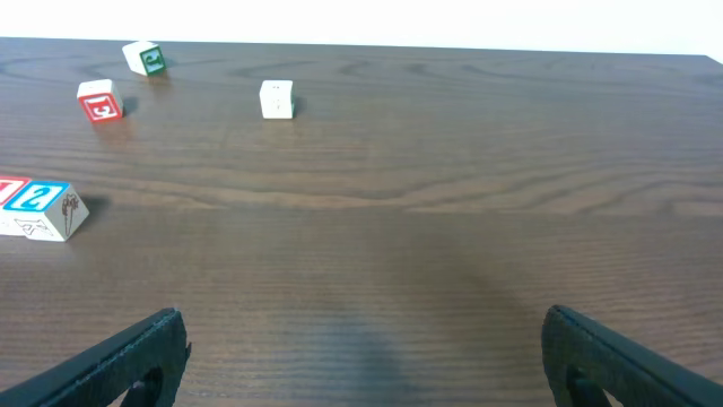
> How far should I advance the hand so its fingertips are level with the block near (46, 209)? I need it in inches. Roughly is fine. Number only.
6
> Would a move to the left bring the gripper in line with the block near (46, 209)?
yes
